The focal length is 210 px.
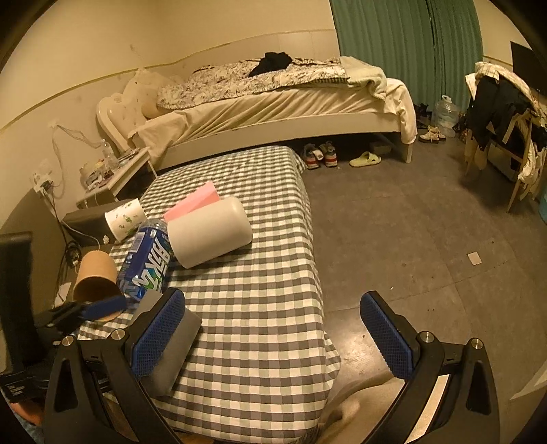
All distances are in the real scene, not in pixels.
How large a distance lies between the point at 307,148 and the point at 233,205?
127.5 centimetres

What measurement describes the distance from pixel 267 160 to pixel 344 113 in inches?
35.67

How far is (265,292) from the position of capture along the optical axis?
9.39 inches

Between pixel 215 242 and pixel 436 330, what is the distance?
785 mm

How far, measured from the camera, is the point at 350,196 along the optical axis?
3.647ft

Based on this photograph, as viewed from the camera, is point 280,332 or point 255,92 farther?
point 255,92

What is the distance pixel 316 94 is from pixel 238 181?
3.144 feet

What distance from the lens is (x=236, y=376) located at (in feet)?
0.562

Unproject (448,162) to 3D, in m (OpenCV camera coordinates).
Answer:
(1.431, -0.553, 1.219)

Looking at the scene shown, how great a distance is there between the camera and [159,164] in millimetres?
1278

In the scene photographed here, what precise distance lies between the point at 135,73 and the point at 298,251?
2242 mm

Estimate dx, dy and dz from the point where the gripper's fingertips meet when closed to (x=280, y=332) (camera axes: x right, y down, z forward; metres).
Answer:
(0.006, 0.070, 0.070)

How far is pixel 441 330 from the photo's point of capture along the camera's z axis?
510 mm

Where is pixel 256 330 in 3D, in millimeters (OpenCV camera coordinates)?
(-17, 107, 205)

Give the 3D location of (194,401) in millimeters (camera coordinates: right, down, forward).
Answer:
(-81, 177, 152)

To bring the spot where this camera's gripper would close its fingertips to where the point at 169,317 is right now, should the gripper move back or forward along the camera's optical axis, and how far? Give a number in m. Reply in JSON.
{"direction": "back", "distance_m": 0.041}

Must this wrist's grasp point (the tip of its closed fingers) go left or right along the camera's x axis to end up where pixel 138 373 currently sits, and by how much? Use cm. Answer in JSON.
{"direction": "left", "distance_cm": 5.1}

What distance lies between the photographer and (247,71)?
4.584 ft

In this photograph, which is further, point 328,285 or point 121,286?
point 328,285

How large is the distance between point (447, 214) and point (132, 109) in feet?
7.451

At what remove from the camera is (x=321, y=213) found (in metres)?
1.059

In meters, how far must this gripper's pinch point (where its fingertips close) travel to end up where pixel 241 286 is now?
0.131

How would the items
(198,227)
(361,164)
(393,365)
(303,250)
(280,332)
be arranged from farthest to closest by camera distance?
(361,164), (303,250), (198,227), (280,332), (393,365)

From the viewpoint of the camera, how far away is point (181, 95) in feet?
4.068

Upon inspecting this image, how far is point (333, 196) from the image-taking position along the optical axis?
1.141 metres

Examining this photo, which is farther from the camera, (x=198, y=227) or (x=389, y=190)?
(x=389, y=190)

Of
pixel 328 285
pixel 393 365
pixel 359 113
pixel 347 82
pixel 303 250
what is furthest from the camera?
pixel 359 113
